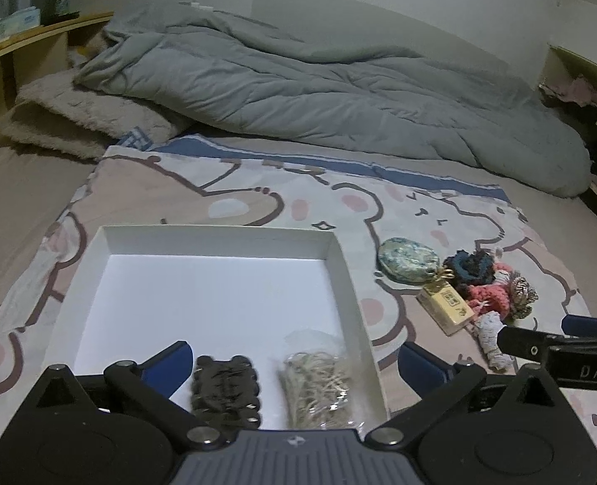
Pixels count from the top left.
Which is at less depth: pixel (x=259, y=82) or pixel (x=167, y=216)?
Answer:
pixel (x=167, y=216)
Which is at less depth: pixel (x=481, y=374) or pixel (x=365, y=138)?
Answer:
pixel (x=481, y=374)
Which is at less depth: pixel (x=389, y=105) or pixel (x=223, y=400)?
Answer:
pixel (x=223, y=400)
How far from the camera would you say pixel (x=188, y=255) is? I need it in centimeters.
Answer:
39.4 centimeters
